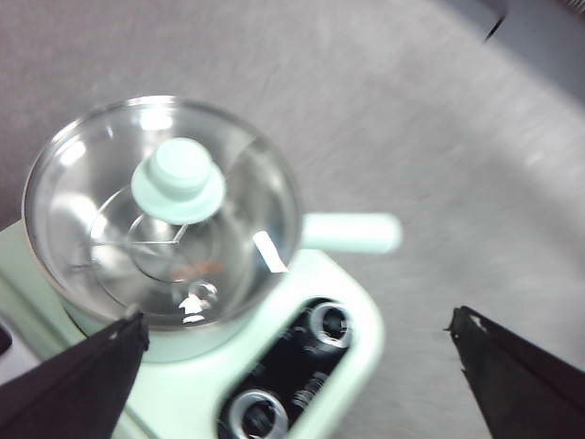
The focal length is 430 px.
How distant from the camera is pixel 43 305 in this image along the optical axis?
0.29m

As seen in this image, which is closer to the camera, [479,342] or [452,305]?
[479,342]

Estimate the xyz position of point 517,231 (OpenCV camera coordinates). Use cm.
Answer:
(27.6, 1.5, 52.3)

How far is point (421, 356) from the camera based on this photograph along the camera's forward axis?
0.41 meters

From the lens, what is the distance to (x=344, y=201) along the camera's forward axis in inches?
18.80

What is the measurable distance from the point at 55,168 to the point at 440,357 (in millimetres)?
363

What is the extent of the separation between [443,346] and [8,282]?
0.37 meters

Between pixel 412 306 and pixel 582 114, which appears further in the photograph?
pixel 582 114

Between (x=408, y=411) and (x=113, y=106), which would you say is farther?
(x=408, y=411)

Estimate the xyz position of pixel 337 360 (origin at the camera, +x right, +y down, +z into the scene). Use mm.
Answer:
(34, 107, 325)

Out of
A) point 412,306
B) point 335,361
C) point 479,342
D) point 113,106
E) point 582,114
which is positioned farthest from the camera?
point 582,114

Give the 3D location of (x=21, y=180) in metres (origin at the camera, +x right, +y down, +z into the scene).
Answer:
(-0.242, -0.035, 0.390)

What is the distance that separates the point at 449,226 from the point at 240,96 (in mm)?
290

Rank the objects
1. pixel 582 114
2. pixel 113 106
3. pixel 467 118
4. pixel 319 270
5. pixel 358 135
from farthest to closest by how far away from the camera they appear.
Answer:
pixel 582 114, pixel 467 118, pixel 358 135, pixel 319 270, pixel 113 106

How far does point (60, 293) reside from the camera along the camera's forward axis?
215 millimetres

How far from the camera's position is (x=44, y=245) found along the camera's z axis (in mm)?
230

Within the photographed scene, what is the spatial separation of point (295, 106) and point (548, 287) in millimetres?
366

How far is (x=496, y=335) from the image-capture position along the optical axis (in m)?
0.10

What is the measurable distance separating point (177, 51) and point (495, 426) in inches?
20.44

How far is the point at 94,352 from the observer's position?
0.10 meters

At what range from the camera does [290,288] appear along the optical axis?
345 mm

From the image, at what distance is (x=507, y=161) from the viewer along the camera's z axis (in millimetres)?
583

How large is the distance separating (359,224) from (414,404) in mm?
186
